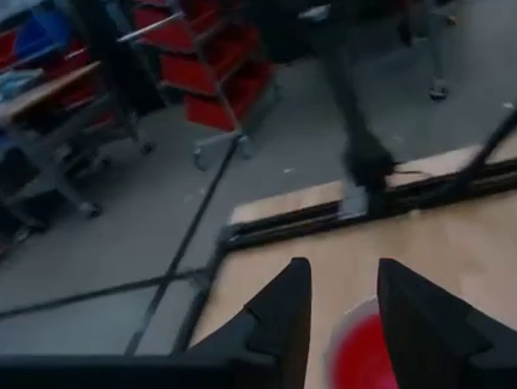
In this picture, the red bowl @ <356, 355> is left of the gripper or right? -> Pretty sure it's right.
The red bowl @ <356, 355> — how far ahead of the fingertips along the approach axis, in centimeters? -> Approx. 24.5 cm.
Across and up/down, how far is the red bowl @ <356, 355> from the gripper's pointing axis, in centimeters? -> Shift 3.5 cm right and 24.0 cm down.
